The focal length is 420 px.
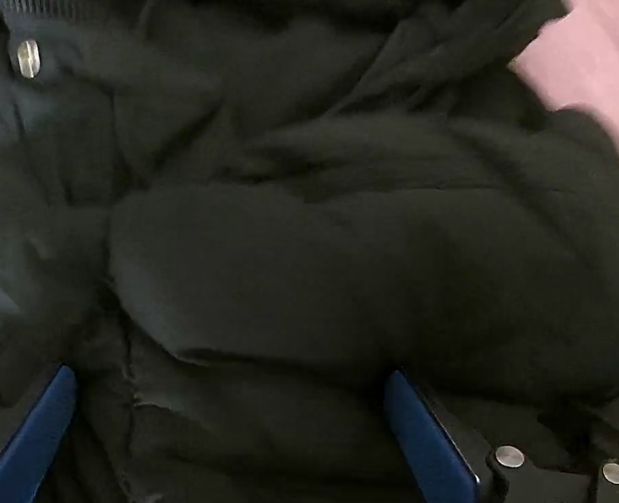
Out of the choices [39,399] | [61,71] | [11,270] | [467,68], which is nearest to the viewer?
[39,399]

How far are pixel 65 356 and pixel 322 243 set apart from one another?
7.8 cm

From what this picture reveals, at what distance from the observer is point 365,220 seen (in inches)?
4.61

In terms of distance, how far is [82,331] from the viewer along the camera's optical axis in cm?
10.4

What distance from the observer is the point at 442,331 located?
0.117 meters

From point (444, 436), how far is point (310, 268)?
0.175 ft

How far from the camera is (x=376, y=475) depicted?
10.1 centimetres

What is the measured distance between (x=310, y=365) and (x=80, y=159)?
106mm

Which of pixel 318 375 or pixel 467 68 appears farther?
pixel 467 68

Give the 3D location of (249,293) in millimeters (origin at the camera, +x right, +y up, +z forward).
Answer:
(-15, -10, 103)

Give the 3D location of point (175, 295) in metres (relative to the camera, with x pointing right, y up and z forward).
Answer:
(-0.033, -0.011, 0.100)

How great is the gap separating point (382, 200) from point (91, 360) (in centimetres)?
9.4

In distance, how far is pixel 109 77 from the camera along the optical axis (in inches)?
5.66

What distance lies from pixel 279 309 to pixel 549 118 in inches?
8.32

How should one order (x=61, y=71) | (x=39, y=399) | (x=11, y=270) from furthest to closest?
1. (x=61, y=71)
2. (x=11, y=270)
3. (x=39, y=399)

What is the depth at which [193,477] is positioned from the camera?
0.090 metres

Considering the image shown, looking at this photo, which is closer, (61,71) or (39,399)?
(39,399)

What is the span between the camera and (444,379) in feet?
0.390

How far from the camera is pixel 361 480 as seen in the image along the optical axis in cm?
10.0

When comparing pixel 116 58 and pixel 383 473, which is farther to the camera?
pixel 116 58

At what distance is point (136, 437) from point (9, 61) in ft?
0.525

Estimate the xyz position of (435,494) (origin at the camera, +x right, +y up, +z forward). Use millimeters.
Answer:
(30, -52, 79)

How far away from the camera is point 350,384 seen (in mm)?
110
